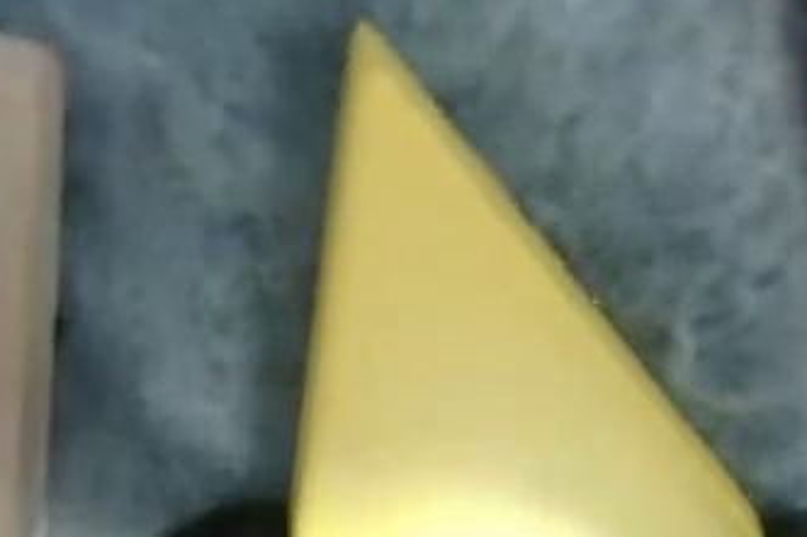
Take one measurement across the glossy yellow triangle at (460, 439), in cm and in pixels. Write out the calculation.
Real size ≈ 4.0 cm
Endpoints: (301, 420), (728, 473)
Size in the image = √((728 - 301)² + (473 - 420)²) = 430 px
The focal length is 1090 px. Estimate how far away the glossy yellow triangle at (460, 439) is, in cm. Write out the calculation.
Depth = focal length · real size / size in the image = 1090 · 4.0 / 430 = 10.1 cm
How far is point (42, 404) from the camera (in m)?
0.10
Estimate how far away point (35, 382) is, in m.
0.10
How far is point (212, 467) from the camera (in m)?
0.11
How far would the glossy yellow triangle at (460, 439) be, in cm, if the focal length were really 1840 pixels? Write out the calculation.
Depth = focal length · real size / size in the image = 1840 · 4.0 / 430 = 17.1 cm
